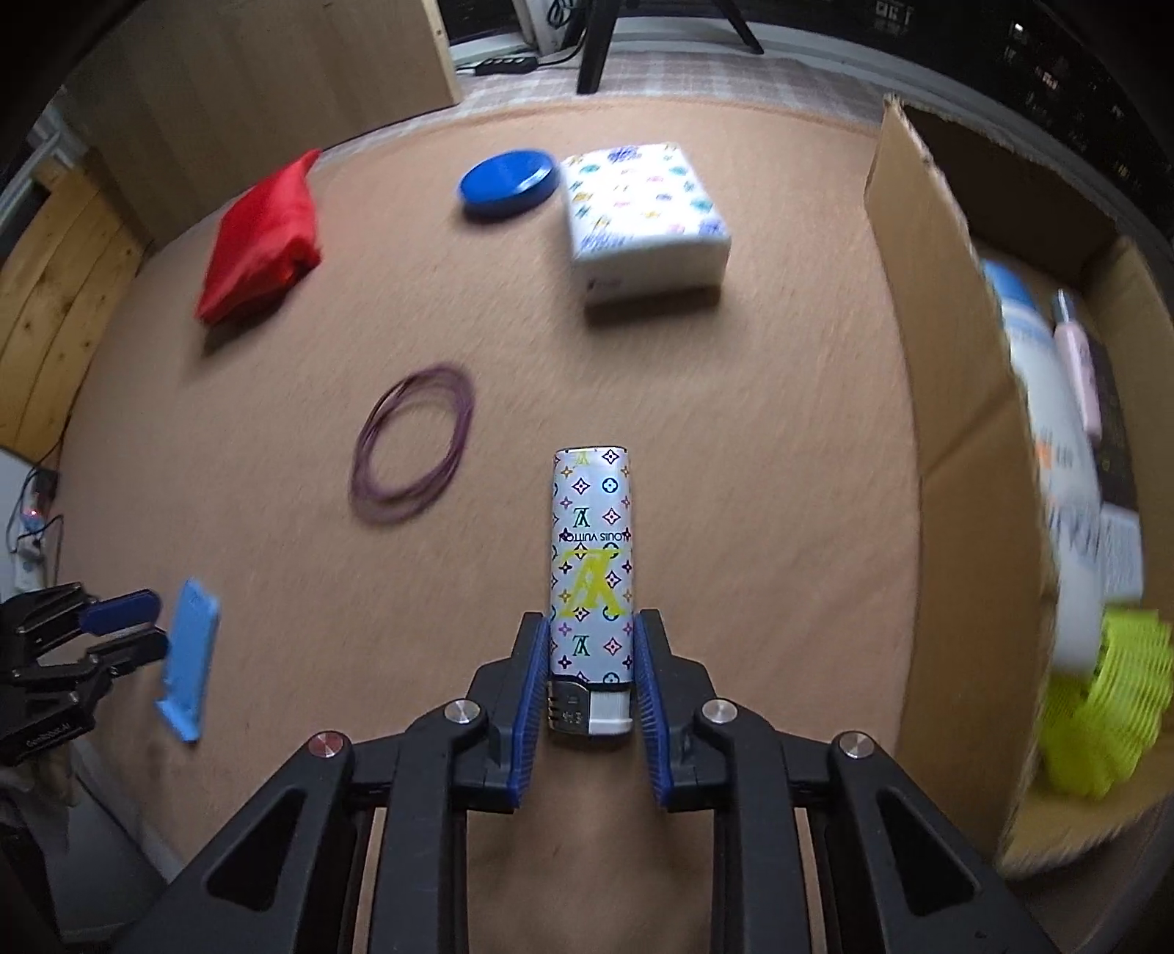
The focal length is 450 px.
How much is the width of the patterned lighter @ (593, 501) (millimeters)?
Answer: ~21 mm
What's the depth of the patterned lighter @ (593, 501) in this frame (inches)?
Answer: ~4.8 in
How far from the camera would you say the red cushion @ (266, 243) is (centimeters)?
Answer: ~16.5 cm
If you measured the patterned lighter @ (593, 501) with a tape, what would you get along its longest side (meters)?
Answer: ~0.078 m
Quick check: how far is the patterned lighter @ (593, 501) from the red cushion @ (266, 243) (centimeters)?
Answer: ~22.9 cm
